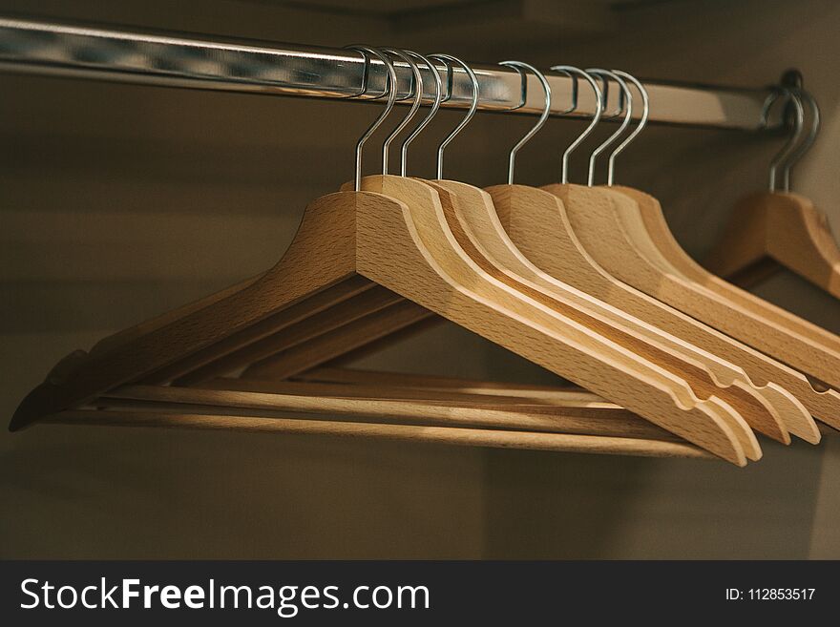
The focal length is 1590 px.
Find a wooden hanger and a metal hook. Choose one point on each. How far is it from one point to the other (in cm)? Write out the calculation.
Wooden hanger: pixel (418, 280), depth ≈ 90.7 cm
Metal hook: pixel (383, 114), depth ≈ 96.7 cm
Gap in the image plane ≈ 10.4 cm
Depth gap = 96.7 - 90.7 = 6.0 cm
Total distance = √(gap in the image plane² + depth gap²) = √(10.4² + 6.0²) = 12.0 cm
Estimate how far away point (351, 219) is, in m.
0.92
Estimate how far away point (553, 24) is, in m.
1.30
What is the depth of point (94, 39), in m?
0.90
